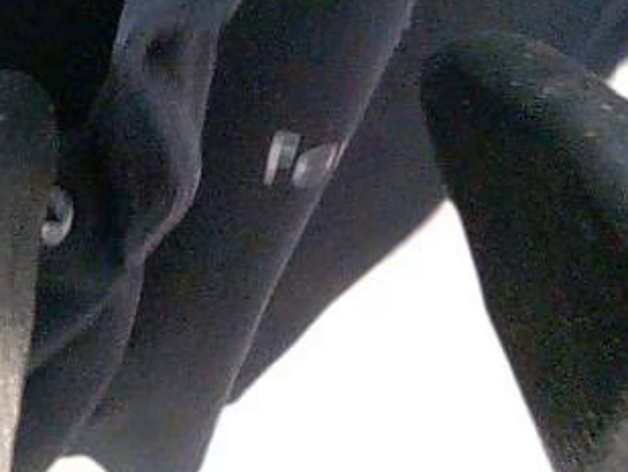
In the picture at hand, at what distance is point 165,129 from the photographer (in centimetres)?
9.5

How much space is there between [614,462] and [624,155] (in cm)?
2.5

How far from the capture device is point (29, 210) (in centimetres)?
8.0

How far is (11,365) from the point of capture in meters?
0.074

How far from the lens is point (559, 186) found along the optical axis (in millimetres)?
74

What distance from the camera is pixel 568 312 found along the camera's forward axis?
7.5 centimetres

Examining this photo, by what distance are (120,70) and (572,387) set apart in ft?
0.183

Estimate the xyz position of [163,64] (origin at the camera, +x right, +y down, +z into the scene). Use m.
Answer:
(-0.017, -0.020, 0.090)

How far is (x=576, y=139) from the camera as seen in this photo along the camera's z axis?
0.239ft

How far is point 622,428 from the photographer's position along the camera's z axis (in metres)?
0.070

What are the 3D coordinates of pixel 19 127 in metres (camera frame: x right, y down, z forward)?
(-0.029, -0.011, 0.077)

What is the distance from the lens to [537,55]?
0.280 feet

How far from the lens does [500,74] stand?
85 mm

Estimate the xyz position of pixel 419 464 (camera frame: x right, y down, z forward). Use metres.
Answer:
(0.098, 0.217, 0.829)

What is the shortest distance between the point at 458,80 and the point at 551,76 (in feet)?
0.045

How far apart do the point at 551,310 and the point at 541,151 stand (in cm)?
1.4
